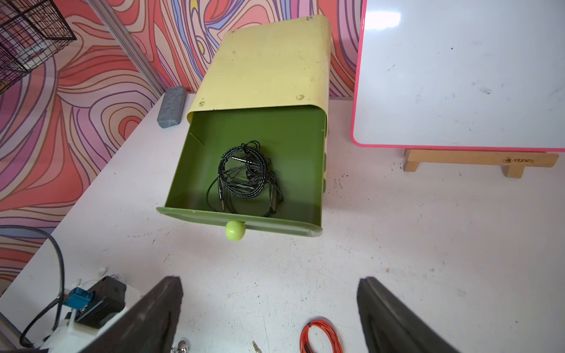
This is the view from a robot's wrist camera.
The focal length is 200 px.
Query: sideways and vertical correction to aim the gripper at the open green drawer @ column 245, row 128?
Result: left 4.8 centimeters; up 0.8 centimeters
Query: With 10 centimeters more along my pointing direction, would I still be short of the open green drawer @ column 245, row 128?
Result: yes
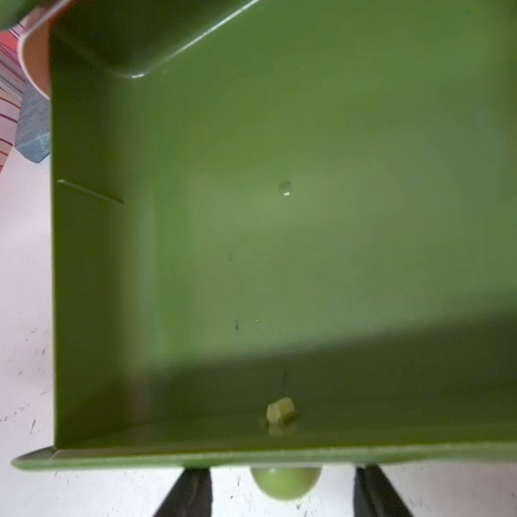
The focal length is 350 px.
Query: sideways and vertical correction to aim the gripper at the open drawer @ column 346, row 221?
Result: right 2.1 centimeters; up 5.1 centimeters
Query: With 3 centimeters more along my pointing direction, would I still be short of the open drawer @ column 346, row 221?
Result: yes
